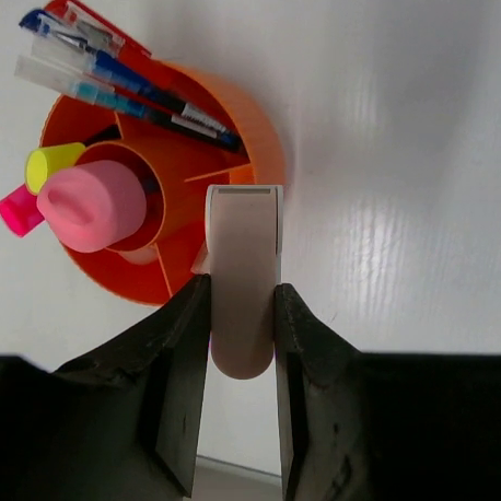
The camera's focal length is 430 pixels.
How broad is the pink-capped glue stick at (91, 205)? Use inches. 1.9 inches.
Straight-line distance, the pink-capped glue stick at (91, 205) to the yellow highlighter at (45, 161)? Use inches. 1.9 inches.
